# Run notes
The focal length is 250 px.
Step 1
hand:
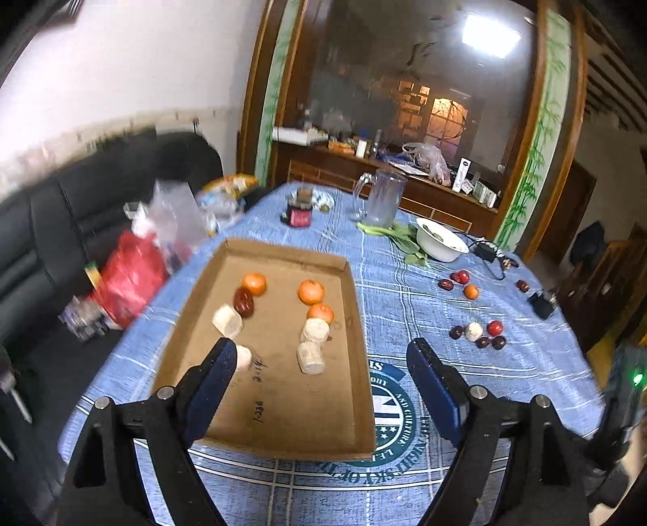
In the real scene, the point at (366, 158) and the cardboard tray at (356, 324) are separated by 1.007 m, point to point.
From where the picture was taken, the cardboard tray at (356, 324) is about 0.308 m away.
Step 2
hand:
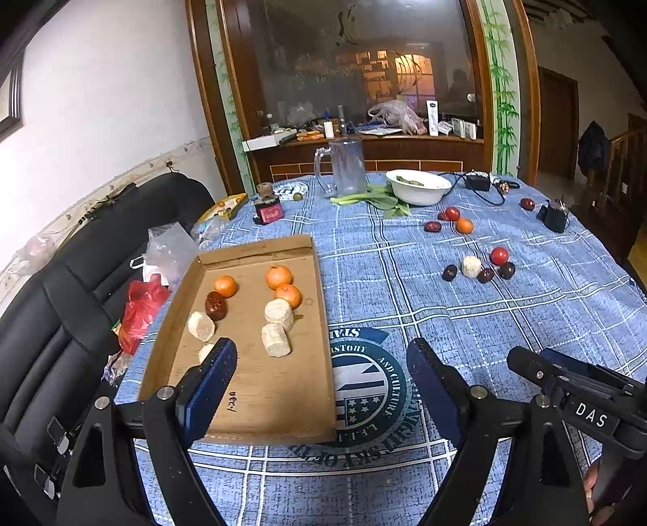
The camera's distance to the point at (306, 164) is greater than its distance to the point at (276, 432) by 0.968 m.
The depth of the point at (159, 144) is 1.123 m.
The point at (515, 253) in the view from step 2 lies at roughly 0.333 m from the camera.
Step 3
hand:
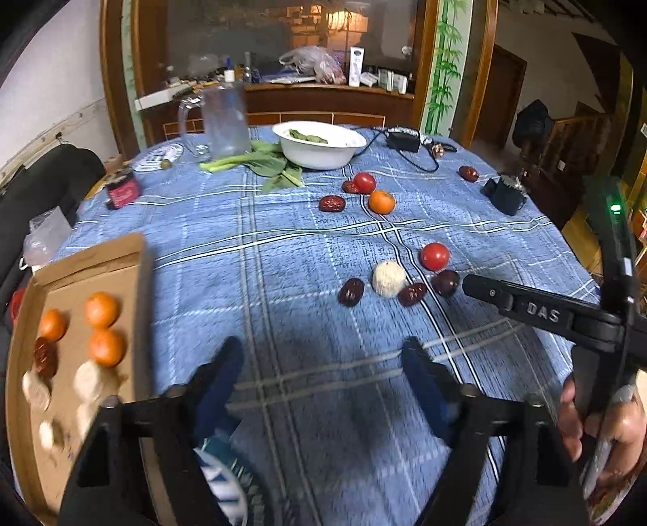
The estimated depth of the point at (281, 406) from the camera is 0.152 m.
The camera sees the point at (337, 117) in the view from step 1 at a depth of 1.194 m.
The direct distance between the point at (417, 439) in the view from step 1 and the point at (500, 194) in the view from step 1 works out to 1.159 m.
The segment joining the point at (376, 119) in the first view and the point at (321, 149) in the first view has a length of 0.355 m.
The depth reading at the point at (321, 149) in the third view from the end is 1.111 m.
